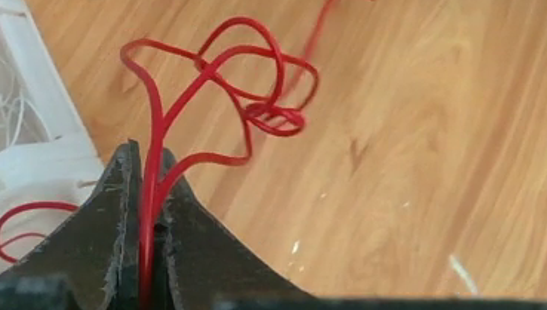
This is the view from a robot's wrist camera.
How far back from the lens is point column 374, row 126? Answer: Approximately 450 mm.
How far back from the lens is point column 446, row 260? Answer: Approximately 436 mm.
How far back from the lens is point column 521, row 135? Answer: Approximately 471 mm.
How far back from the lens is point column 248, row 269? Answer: Approximately 84 mm.
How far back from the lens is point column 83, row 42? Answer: Approximately 422 mm.
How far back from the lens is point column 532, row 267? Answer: Approximately 447 mm.
